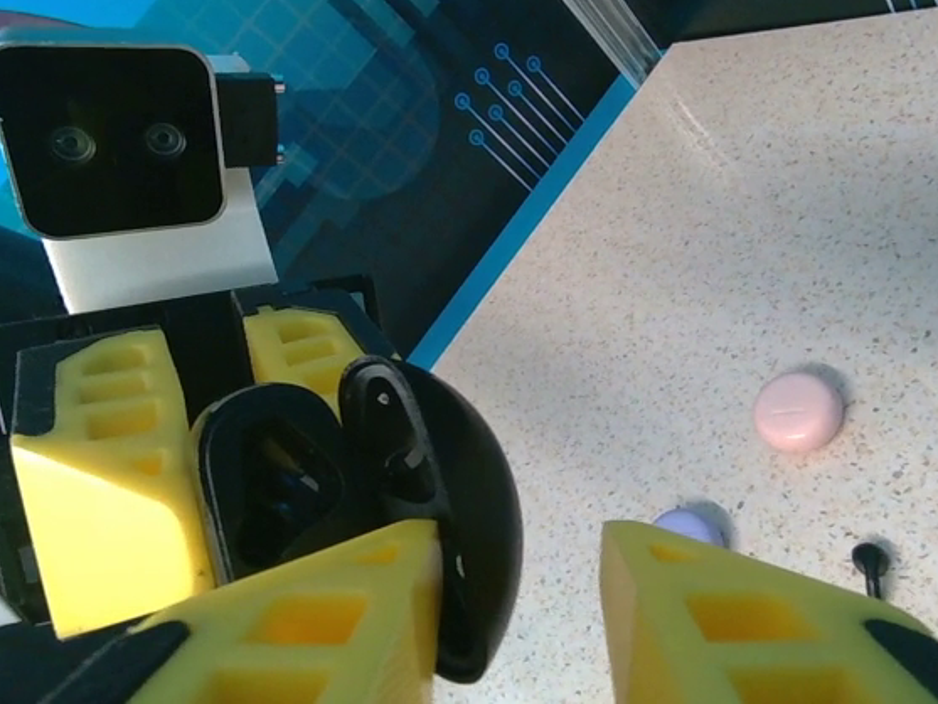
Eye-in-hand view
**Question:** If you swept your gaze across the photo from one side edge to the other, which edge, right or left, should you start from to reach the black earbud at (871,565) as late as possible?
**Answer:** left

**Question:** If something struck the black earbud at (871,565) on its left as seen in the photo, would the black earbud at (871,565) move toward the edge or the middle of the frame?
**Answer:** the edge

